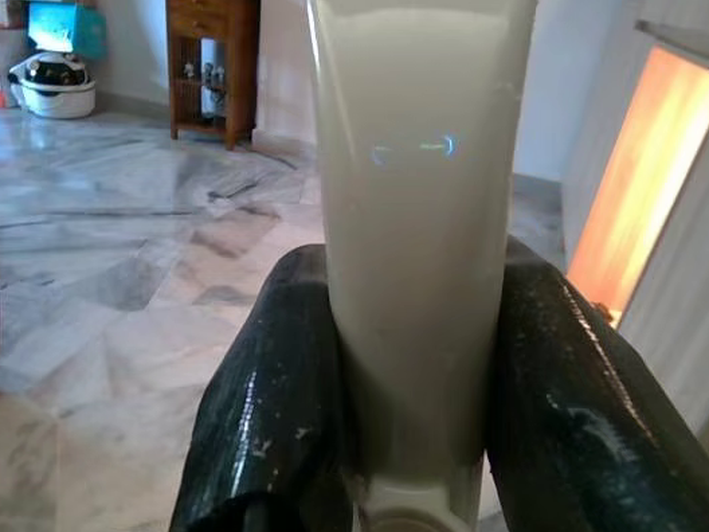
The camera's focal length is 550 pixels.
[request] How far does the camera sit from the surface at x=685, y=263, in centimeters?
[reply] 80.4 centimeters
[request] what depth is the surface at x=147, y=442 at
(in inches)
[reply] 40.5 inches
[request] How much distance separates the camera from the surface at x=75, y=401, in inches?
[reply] 43.3 inches
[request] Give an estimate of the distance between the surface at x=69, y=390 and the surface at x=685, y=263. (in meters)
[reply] 1.158 meters
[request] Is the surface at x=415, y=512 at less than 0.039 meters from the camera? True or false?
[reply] False
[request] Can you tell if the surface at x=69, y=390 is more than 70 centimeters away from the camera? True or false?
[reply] True
